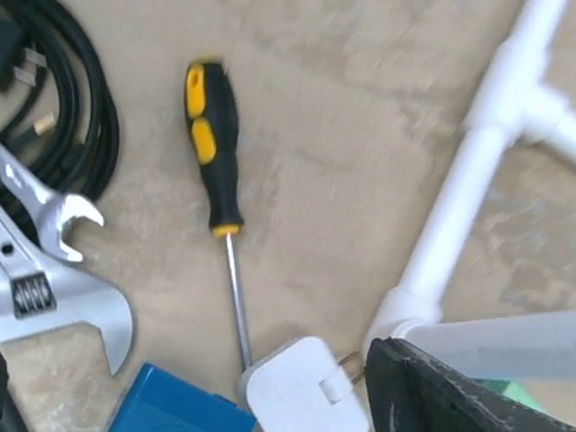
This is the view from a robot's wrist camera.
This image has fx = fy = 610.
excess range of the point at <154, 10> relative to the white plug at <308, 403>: 53 mm
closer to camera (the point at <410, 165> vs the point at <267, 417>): The point at <267, 417>
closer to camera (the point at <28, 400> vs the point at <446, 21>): The point at <28, 400>
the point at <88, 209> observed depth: 308 mm
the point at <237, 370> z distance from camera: 331 mm
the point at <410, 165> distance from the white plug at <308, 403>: 164 mm
